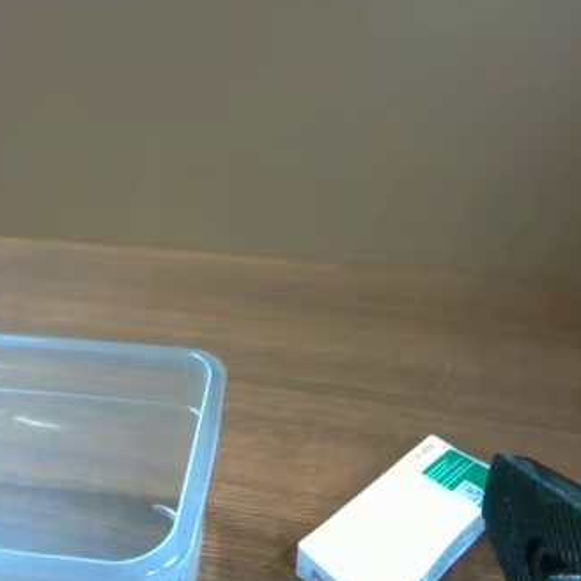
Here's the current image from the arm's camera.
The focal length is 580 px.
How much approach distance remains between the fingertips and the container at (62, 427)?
0.185 m
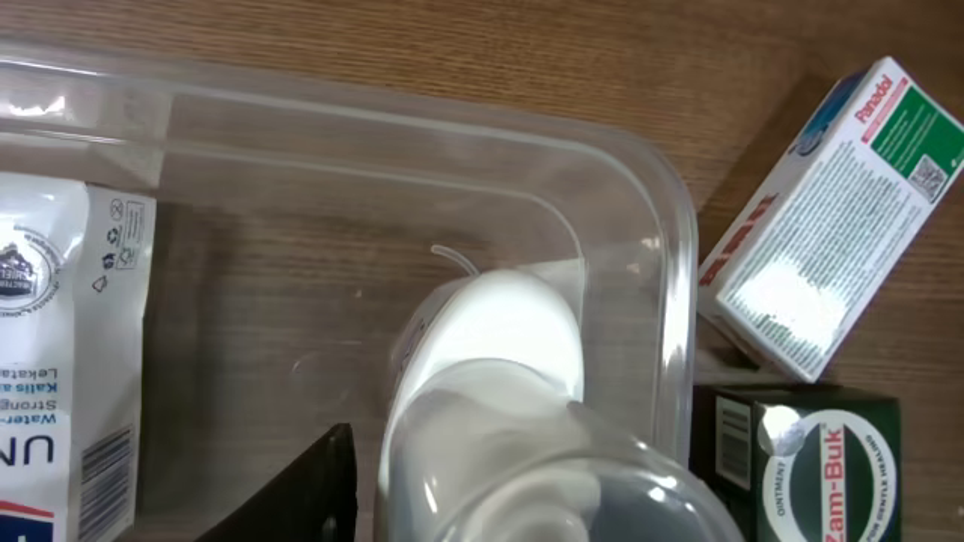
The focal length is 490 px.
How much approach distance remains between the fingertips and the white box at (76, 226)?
0.041 m
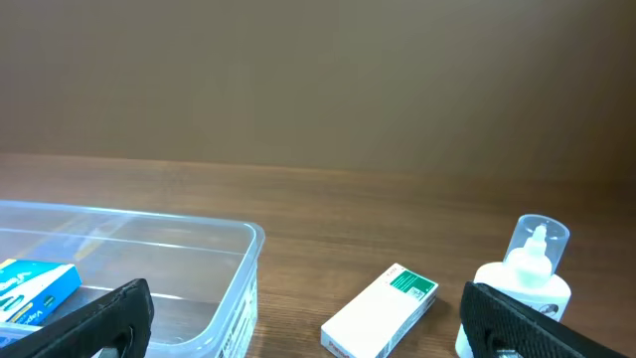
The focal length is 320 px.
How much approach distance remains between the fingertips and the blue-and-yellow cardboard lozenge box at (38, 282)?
0.159 m
